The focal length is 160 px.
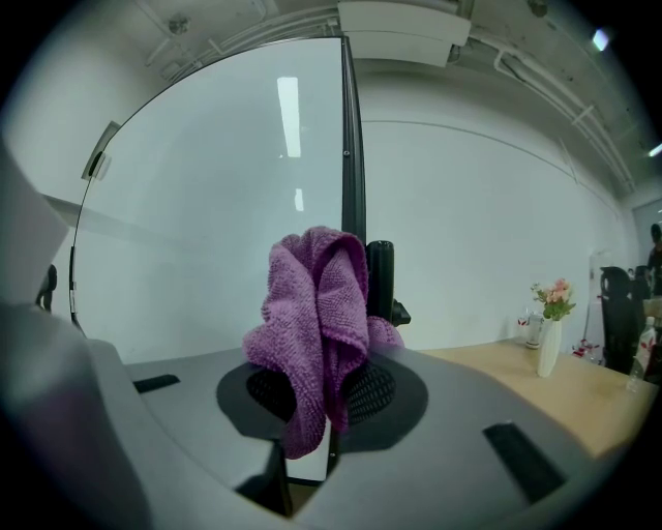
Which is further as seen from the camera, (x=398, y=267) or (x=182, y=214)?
(x=398, y=267)

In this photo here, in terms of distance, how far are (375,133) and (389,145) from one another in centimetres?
13.4

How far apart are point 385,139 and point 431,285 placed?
35.79 inches

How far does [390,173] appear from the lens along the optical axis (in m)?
0.790

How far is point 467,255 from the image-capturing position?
0.672m

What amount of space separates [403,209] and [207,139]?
0.848m

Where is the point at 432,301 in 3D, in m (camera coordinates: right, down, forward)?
(0.540, 0.216, 0.687)

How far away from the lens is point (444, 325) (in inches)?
25.84

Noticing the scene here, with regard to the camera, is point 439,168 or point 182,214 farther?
point 439,168

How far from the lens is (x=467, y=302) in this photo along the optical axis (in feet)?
2.124

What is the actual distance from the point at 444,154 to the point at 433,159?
98mm

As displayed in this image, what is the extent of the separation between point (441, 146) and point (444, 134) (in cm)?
13.7

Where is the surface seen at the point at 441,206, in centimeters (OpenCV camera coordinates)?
(63.2, -28.9, 72.1)

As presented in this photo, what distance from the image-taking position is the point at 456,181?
706 mm

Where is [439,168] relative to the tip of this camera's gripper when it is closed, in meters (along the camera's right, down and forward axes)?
(0.679, -0.594, 0.627)

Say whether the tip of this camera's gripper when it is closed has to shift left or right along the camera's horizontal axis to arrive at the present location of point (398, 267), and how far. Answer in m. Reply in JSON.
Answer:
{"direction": "right", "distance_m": 0.373}

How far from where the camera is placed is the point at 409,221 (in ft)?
2.470

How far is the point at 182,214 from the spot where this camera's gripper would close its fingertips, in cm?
27.8

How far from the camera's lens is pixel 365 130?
83.8cm

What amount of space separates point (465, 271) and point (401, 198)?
20.76 inches

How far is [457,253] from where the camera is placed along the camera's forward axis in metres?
0.685

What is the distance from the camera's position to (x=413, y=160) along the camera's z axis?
0.768m

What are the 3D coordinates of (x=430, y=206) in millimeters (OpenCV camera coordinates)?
(569, -286, 734)
